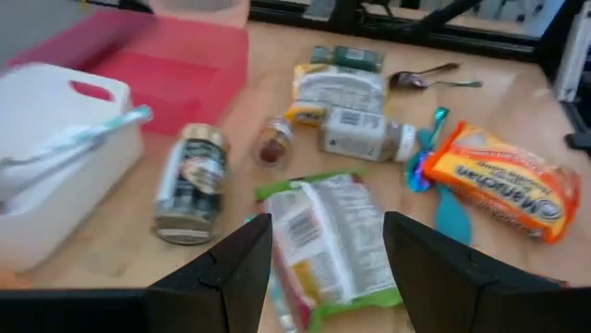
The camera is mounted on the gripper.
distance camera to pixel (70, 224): 27.8 centimeters.
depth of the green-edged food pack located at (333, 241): 24.5 centimeters.
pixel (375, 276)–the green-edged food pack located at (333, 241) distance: 4.2 centimeters.
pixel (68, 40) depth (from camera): 42.5 centimeters.
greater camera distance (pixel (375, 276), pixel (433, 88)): Pixel (433, 88).
